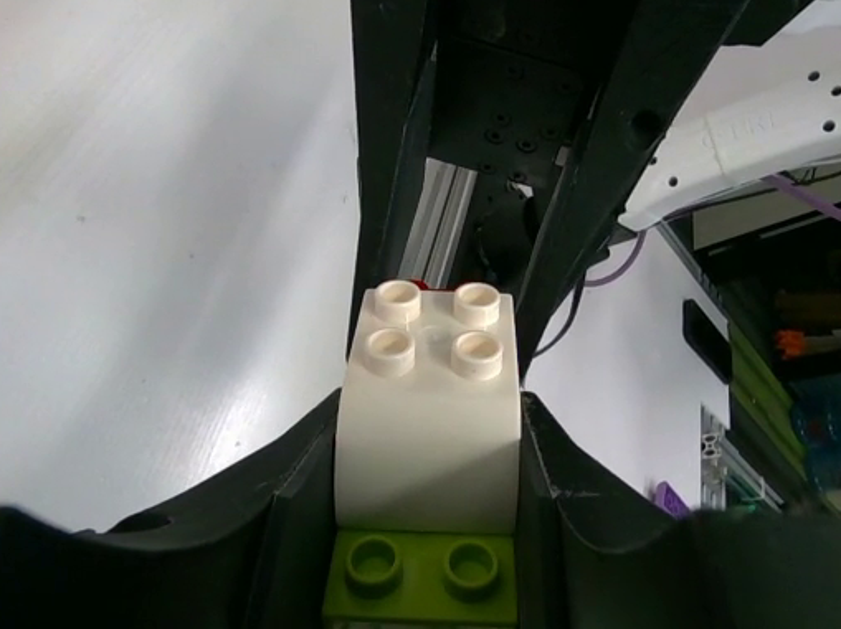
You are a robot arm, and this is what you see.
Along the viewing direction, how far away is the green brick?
The depth is 105 millimeters.

